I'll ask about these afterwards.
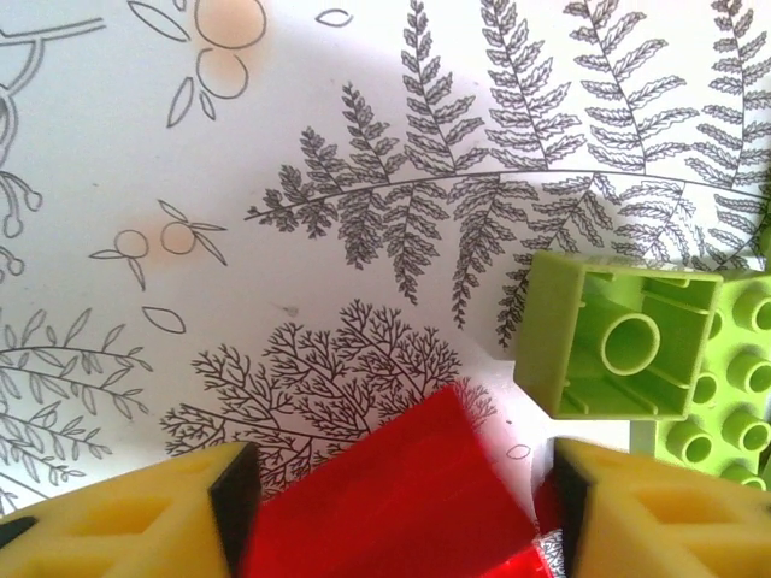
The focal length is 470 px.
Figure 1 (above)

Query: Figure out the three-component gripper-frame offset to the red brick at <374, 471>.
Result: left: 0.2 inches, down: 0.6 inches and forward: 0.4 inches
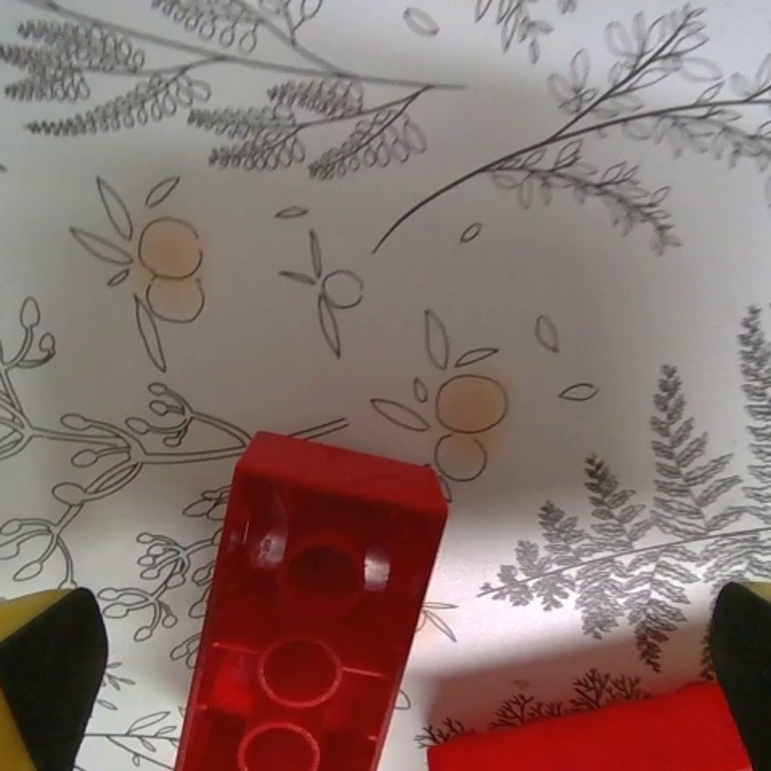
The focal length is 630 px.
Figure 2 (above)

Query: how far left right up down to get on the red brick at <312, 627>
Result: left: 0.6 inches and down: 0.2 inches
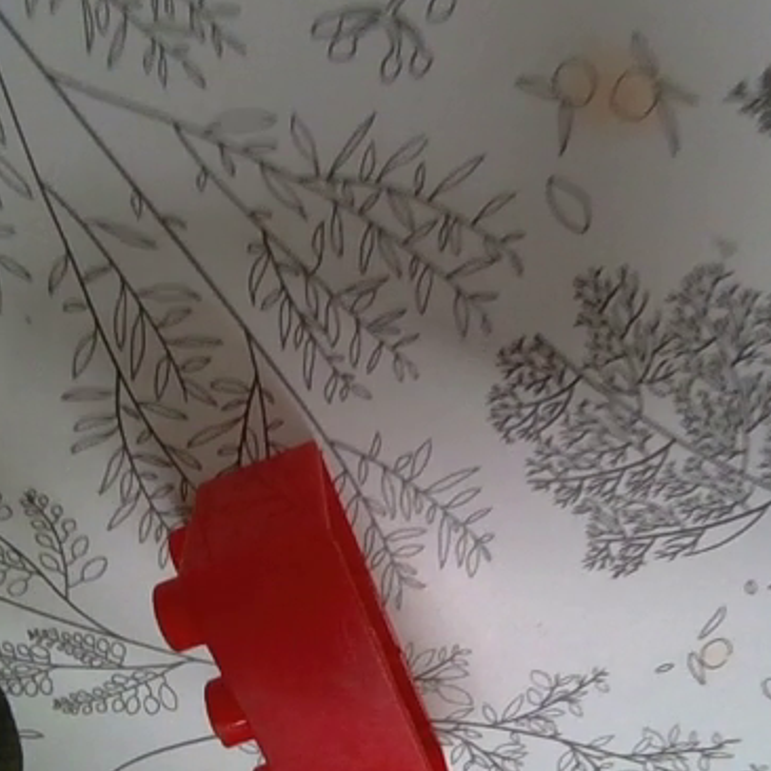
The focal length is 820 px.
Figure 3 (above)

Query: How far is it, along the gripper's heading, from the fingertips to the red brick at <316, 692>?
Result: 0.3 inches
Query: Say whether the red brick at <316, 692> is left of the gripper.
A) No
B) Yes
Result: B
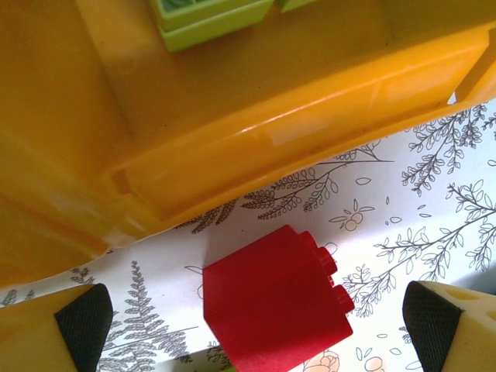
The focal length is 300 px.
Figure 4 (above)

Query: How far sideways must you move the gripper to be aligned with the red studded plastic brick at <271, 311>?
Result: right: 0.2 inches
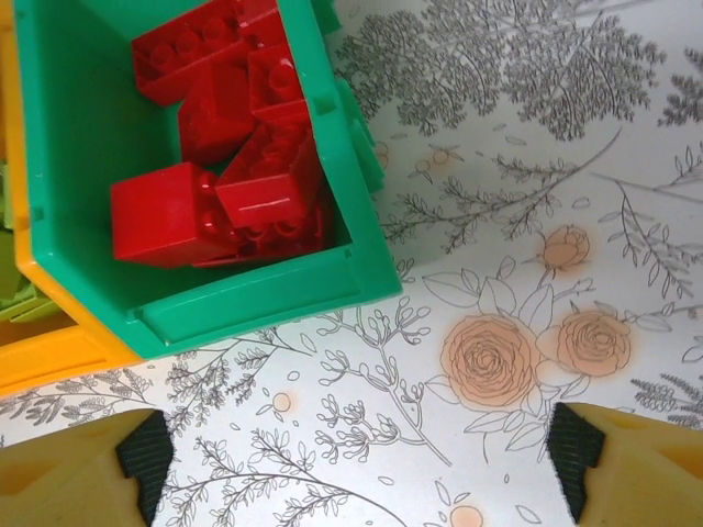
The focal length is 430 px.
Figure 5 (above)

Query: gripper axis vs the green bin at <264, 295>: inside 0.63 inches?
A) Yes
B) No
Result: B
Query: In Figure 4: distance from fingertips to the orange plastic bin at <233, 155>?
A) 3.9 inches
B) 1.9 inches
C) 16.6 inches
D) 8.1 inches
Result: B
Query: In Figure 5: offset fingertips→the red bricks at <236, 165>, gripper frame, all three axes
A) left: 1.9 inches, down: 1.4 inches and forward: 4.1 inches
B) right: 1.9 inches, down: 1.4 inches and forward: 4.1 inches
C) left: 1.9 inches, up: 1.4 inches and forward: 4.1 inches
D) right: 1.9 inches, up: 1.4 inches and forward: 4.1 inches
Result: C
